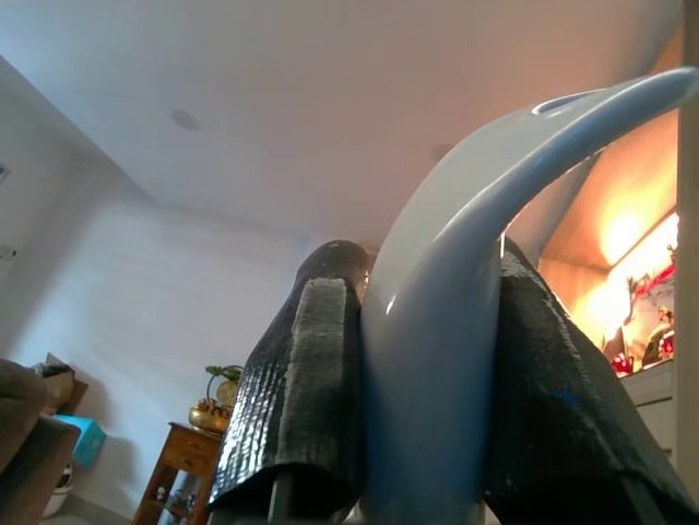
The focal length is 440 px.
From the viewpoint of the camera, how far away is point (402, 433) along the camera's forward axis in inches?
2.45

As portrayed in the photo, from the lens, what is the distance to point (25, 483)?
83.3 centimetres

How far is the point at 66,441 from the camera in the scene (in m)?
0.897

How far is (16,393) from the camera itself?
2.718 feet

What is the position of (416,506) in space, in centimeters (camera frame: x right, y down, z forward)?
(1.0, 3.6, 6.4)

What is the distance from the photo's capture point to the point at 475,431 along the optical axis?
62 mm

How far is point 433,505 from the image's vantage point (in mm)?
64

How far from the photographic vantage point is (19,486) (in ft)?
2.707

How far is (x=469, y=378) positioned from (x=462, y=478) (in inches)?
0.63

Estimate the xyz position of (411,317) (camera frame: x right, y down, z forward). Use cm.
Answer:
(0.8, 0.9, 6.0)

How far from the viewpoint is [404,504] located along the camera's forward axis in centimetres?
6.3

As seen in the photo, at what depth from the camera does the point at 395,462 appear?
6.3 cm

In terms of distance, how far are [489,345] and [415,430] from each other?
0.016 m

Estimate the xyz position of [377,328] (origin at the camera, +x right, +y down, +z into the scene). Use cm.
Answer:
(0.4, 1.1, 6.4)
